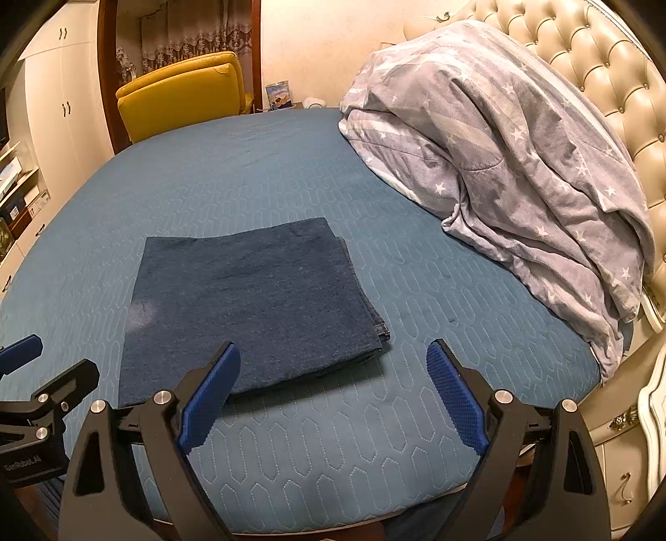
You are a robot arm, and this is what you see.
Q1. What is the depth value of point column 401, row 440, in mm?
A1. 230 mm.

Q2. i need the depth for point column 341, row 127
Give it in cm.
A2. 90.9 cm.

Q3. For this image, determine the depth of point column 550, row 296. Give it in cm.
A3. 34.6 cm.

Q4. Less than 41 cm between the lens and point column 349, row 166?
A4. No.

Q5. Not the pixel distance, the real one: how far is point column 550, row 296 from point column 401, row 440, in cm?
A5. 36.5 cm.

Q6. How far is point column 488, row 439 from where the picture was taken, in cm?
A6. 5.4 cm.

